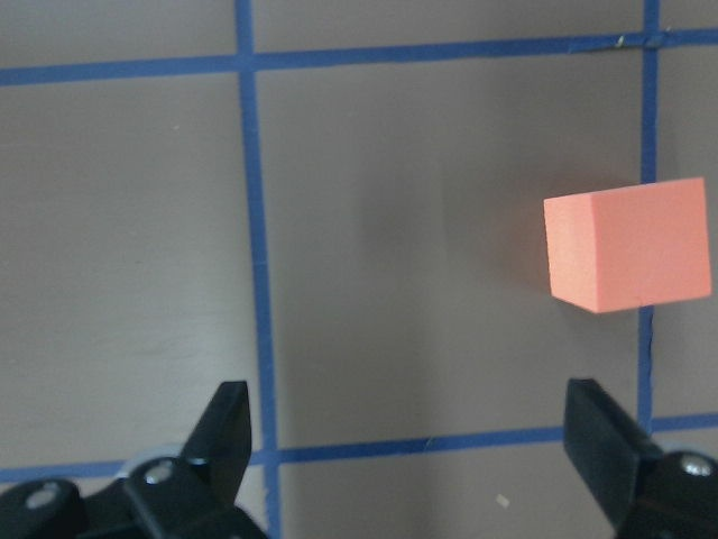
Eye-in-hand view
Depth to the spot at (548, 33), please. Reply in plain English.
In camera coordinates, the spot at (548, 33) has a depth of 31.4 cm.
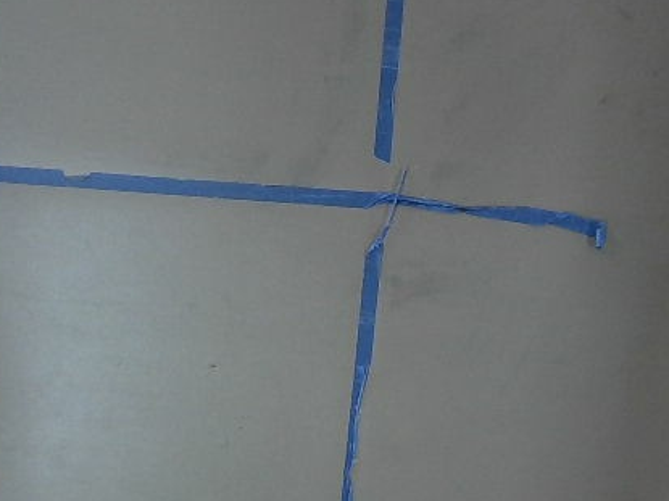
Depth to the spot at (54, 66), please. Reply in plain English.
In camera coordinates, the spot at (54, 66) has a depth of 43.9 cm.
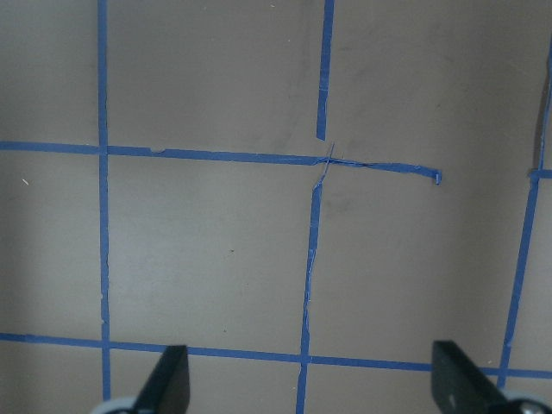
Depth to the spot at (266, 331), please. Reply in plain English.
In camera coordinates, the spot at (266, 331) has a depth of 48.3 cm.
